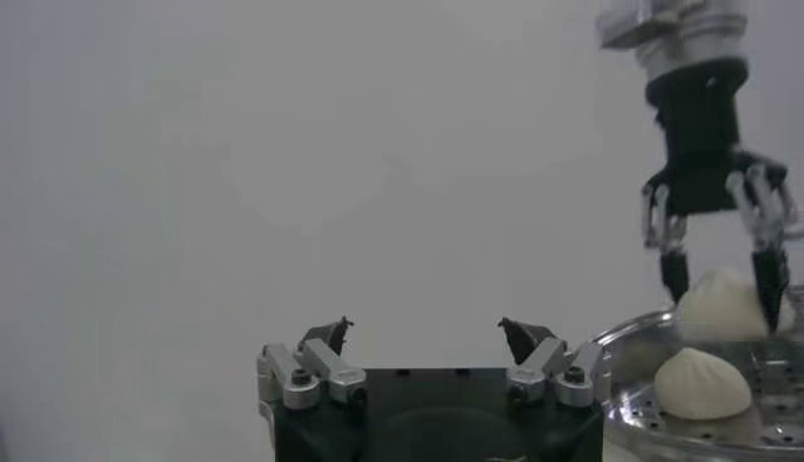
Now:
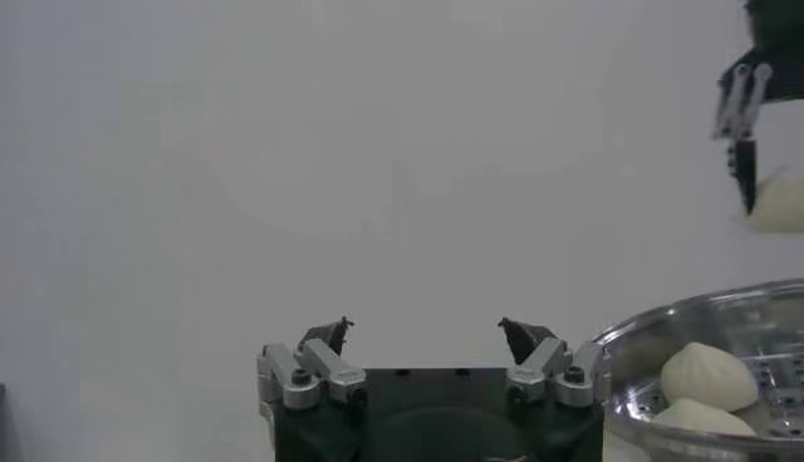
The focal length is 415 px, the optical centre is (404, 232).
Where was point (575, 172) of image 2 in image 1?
[573, 176]
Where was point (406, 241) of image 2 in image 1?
[403, 242]
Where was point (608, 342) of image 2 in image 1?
[606, 343]
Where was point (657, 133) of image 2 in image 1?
[655, 139]
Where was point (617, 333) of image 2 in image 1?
[612, 336]
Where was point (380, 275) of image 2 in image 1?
[376, 275]
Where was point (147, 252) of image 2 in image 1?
[142, 248]
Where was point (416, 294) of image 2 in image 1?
[412, 295]
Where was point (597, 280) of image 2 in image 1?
[593, 284]
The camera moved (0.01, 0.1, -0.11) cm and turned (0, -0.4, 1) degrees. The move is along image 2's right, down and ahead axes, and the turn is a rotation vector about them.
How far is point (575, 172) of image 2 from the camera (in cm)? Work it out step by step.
Match in image 1: (573, 176)
Lens distortion: small
Corrected for the turn = (573, 176) rotated by (0, 0.4, -1) degrees = (575, 173)
Shift in y = 173 - 172 = 1 px, too small to triangulate
Estimated depth ≈ 62.4 cm
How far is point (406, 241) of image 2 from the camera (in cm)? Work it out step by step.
Match in image 1: (403, 242)
Lens distortion: small
Corrected for the turn = (403, 242) rotated by (0, 0.4, -1) degrees = (406, 242)
Shift in y = 242 - 241 = 1 px, too small to triangulate
Estimated depth ≈ 63.3 cm
